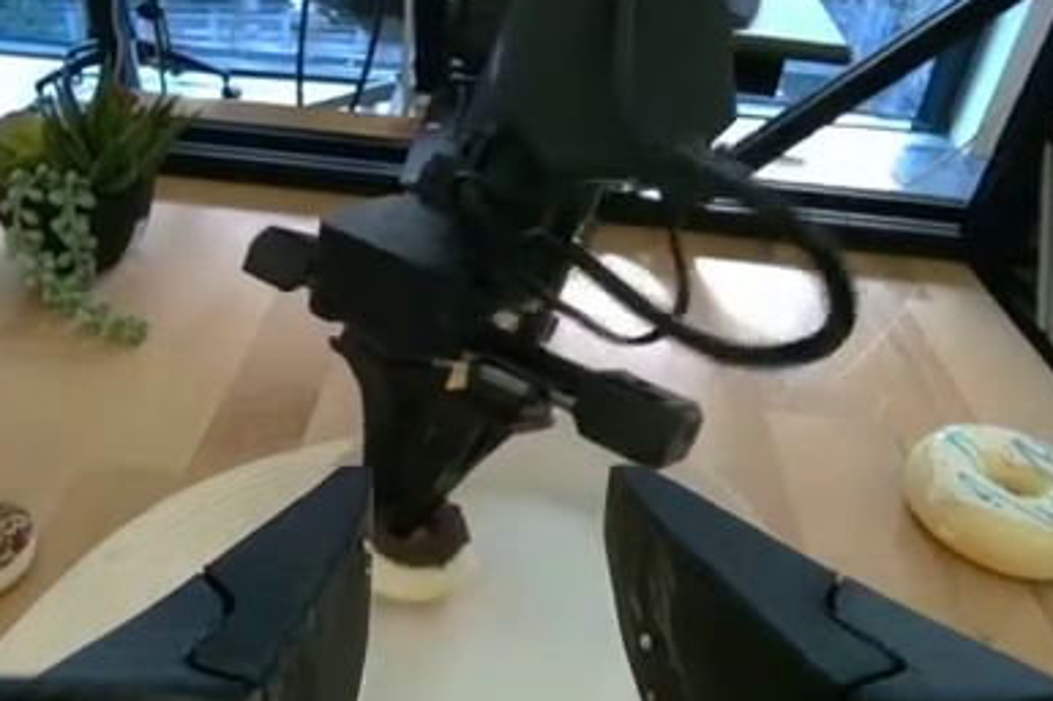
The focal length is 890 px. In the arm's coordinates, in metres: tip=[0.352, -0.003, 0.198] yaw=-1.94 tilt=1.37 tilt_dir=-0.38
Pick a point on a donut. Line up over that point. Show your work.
Donut: at (424, 571)
Spot straight below the gripper: below the image
Offset right in the image: about 0.005 m
Offset up in the image: about 0.168 m
Image right, in the arm's axes = (cos(yaw), sin(yaw)) = (cos(-1.94), sin(-1.94)) = (-0.361, -0.933)
Image up, in the arm's axes = (-sin(yaw), cos(yaw)) = (0.933, -0.361)
Move = offset right * image right + offset up * image up = 0.005 * (-0.361, -0.933) + 0.168 * (0.933, -0.361) = (0.155, -0.065) m
Goal = tip + move = (0.352, -0.003) + (0.155, -0.065) = (0.507, -0.068) m
Length of the move = sqrt(0.155^2 + (-0.065)^2) = 0.168 m
Already lined up (within 0.02 m)? 0.168 >= 0.02, so no
